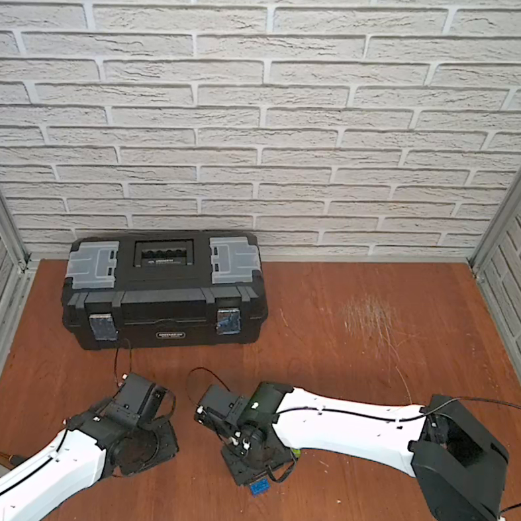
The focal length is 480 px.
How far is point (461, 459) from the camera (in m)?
0.52
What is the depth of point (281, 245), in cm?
124.3
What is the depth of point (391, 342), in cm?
107.4
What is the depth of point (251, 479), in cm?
75.7
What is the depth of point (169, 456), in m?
0.79
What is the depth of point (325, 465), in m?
0.90
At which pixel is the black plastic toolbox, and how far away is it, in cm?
(143, 290), 93.4 cm
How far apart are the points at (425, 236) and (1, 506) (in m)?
1.11
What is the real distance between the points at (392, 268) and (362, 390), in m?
0.38
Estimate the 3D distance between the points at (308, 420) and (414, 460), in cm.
13.5
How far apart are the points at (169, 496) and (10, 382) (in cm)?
42.3
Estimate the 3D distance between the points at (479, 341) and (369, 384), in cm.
29.1
